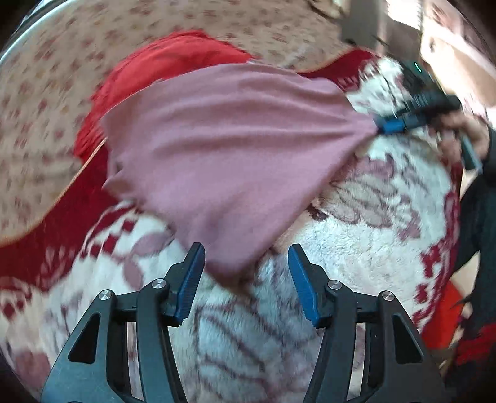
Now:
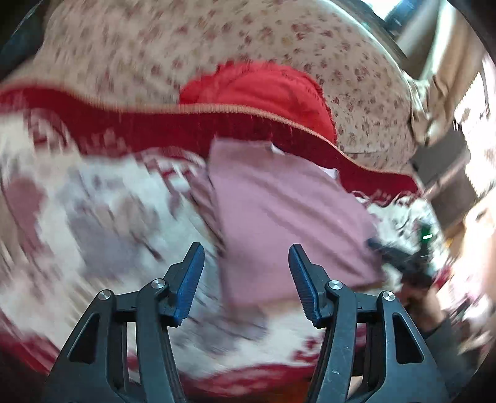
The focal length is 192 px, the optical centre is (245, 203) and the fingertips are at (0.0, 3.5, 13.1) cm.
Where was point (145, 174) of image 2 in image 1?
[92, 265]
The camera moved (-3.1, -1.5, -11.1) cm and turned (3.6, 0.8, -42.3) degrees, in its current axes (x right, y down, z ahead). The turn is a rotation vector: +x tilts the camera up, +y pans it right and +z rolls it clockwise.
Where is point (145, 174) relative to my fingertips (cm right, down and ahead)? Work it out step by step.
In image 1: (92, 265)
Lens distortion: too large to triangulate
Depth by eye: about 27.1 cm
Right of the camera: about -15.9 cm
Down from the camera: about -4.5 cm
From the fingertips = (right, down, depth) - fingertips = (-15.9, -4.5, 27.1) - (0.0, 3.5, 13.1) = (-15.9, -8.0, 14.0) cm
Between the fingers? no
